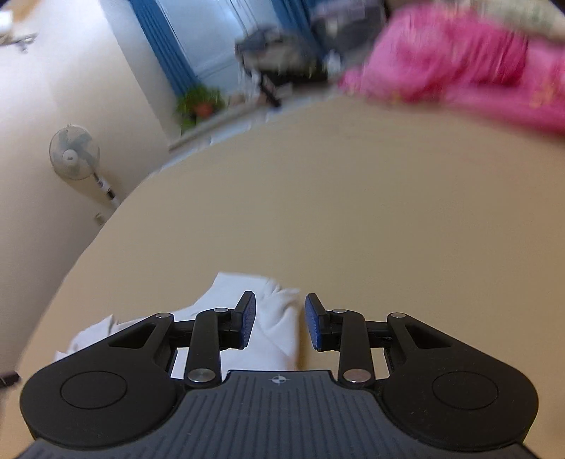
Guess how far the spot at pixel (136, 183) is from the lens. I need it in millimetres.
Estimated at 1843 mm.
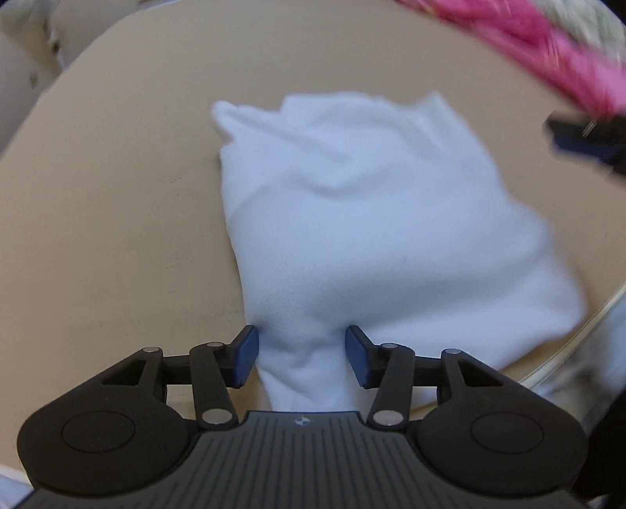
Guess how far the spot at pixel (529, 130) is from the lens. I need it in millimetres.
Estimated at 340 mm.
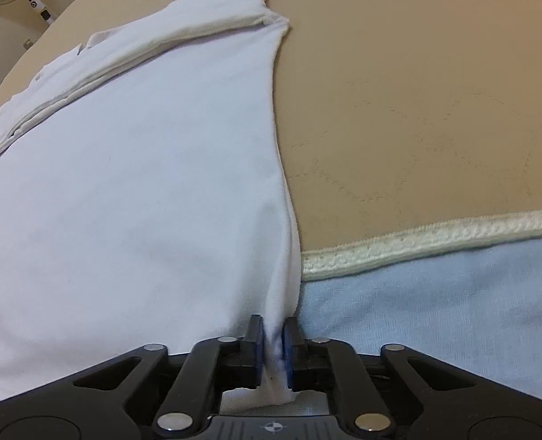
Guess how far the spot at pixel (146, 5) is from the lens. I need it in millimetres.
Estimated at 508 mm.
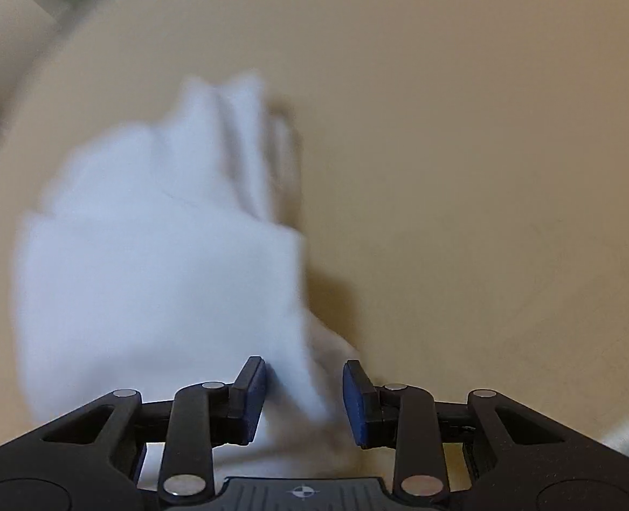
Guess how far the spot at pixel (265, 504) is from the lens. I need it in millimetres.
Estimated at 53 mm.
